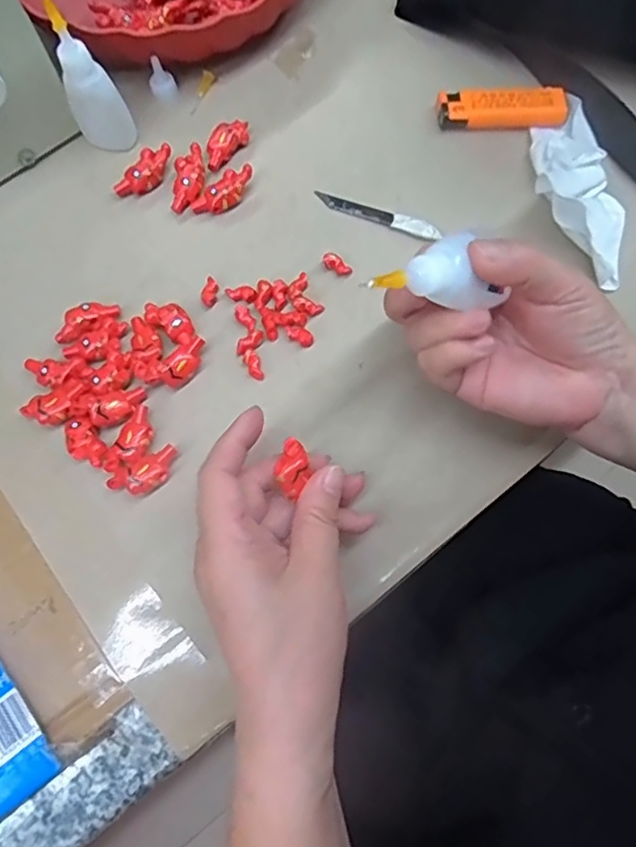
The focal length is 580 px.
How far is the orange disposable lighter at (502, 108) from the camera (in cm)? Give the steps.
Endpoints: (436, 110), (569, 107)
Real size: about 8.4 cm
Size in the image = sqrt((569 - 436)^2 + (110 - 107)^2) = 133 px
Depth = focal length * real size / size in the image = 580 * 8.4 / 133 = 36.6 cm
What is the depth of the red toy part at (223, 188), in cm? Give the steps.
Endpoints: (194, 214), (251, 166)
Real size: about 4.6 cm
Size in the image = sqrt((251 - 194)^2 + (214 - 166)^2) = 75 px
Depth = focal length * real size / size in the image = 580 * 4.6 / 75 = 35.6 cm
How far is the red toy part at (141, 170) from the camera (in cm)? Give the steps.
Endpoints: (166, 143), (123, 197)
Real size: about 4.3 cm
Size in the image = sqrt((166 - 123)^2 + (197 - 143)^2) = 69 px
Depth = focal length * real size / size in the image = 580 * 4.3 / 69 = 36.1 cm
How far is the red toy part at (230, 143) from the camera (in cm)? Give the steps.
Endpoints: (207, 160), (248, 123)
Real size: about 3.5 cm
Size in the image = sqrt((248 - 207)^2 + (160 - 123)^2) = 55 px
Depth = focal length * real size / size in the image = 580 * 3.5 / 55 = 36.9 cm
